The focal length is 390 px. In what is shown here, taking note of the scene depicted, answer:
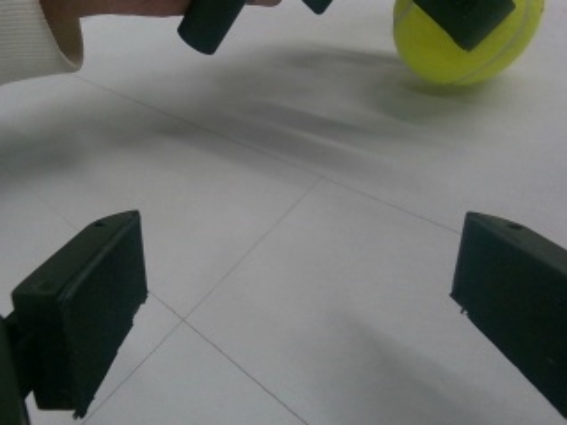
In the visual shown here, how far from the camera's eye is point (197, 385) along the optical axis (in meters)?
0.130

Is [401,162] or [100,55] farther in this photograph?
[100,55]

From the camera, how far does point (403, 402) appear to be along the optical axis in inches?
4.70

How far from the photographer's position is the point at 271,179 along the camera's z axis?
0.193 m

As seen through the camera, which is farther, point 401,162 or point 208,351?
point 401,162

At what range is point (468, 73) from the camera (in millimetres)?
195

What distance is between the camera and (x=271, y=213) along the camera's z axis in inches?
7.04

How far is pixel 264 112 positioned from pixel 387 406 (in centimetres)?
17.1

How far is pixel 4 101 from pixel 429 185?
320 mm

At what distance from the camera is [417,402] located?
119mm

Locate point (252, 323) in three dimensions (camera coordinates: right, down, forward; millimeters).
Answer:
(-12, 41, 143)

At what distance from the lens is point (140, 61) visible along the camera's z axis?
0.307 m

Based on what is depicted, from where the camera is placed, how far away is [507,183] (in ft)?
0.566

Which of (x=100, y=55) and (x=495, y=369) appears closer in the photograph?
(x=495, y=369)

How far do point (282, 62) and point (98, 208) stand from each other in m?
0.160

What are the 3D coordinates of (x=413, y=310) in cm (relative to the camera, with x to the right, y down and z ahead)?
(4.6, 3.5, 13.9)

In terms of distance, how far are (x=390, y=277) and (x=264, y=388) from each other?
0.203 ft

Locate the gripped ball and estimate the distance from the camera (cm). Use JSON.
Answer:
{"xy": [458, 54], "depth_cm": 18.6}
